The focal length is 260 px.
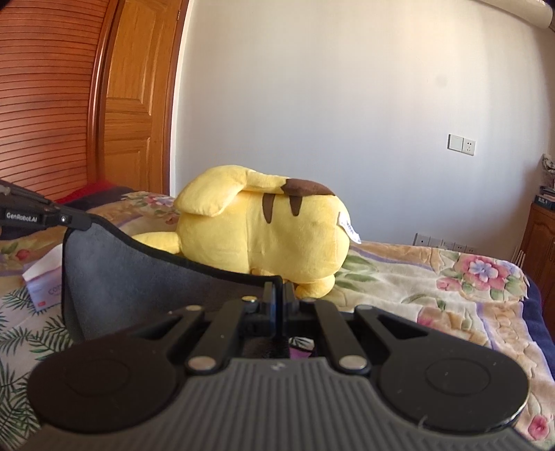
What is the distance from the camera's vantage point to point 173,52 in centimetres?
149.4

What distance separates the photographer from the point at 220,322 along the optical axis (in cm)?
7.6

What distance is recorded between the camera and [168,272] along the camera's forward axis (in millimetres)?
184

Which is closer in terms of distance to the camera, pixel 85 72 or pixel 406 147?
pixel 85 72

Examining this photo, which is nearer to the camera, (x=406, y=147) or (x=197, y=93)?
(x=406, y=147)

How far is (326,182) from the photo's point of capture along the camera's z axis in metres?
1.501

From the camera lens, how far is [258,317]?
9.1 centimetres

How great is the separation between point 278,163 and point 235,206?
111.0cm

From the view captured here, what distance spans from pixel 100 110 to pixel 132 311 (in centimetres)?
92.6

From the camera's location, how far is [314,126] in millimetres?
1424

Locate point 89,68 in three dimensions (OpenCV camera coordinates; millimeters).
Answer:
(-705, -592, 611)

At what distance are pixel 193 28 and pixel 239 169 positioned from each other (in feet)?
5.943

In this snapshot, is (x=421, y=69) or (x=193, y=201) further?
(x=421, y=69)

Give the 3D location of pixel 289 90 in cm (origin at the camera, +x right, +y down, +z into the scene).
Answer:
(6.3, -83.7, 140.3)

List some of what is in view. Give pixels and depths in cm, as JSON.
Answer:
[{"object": "towel", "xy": [139, 288], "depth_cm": 18.1}, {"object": "wooden door", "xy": [132, 104], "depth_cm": 135.8}]

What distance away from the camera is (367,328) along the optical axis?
7.4 centimetres

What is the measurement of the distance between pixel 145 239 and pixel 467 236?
1597 millimetres
